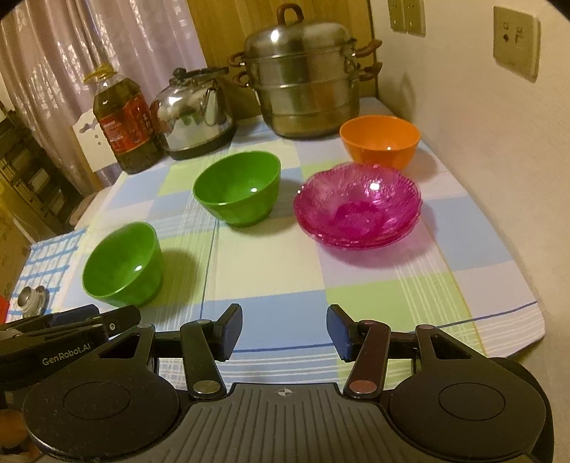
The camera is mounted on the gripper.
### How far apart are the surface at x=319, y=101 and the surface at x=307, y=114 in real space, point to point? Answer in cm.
3.9

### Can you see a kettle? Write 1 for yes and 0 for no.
1

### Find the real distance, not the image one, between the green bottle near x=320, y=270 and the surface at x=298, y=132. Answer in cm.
Not visible.

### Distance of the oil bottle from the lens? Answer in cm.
58.4

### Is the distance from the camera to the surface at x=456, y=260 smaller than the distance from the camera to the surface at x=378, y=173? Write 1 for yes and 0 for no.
1

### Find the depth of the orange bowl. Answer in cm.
47.8

